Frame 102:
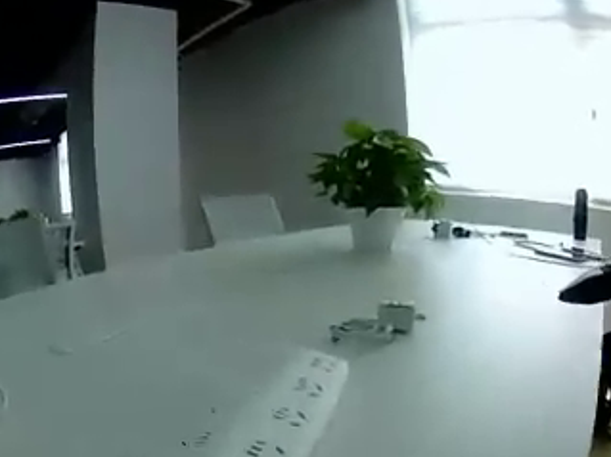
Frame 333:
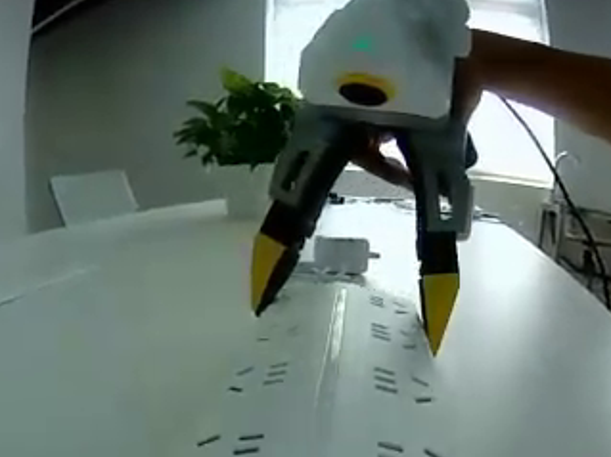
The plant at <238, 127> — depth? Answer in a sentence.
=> The photo places the plant at <238, 127> at a depth of 90.4 cm.
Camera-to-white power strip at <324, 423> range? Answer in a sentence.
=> The estimated depth of the white power strip at <324, 423> from the camera is 11.0 cm.
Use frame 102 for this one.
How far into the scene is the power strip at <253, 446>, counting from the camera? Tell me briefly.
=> The depth of the power strip at <253, 446> is 23.7 cm.
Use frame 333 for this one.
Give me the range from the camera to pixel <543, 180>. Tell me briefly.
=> The range from the camera to pixel <543, 180> is 212.3 cm.
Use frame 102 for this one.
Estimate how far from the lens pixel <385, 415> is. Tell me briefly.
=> Pixel <385, 415> is at a depth of 31.4 cm.
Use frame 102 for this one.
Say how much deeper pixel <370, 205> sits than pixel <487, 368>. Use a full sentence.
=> The depth of pixel <370, 205> minus the depth of pixel <487, 368> comes out to 63.2 cm.
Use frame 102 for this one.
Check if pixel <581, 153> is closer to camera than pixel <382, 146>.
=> Nope
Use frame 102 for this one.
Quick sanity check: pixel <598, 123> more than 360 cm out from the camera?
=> Nope
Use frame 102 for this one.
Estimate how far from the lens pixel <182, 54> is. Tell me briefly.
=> Pixel <182, 54> appears at a camera distance of 370.1 cm.
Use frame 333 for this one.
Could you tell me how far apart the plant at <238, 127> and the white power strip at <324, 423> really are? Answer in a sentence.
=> The 3D distance between the plant at <238, 127> and the white power strip at <324, 423> comes to 86.0 cm.
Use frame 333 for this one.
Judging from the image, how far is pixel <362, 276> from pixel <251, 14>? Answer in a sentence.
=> Measured point to point, pixel <362, 276> and pixel <251, 14> are 249.5 cm apart.
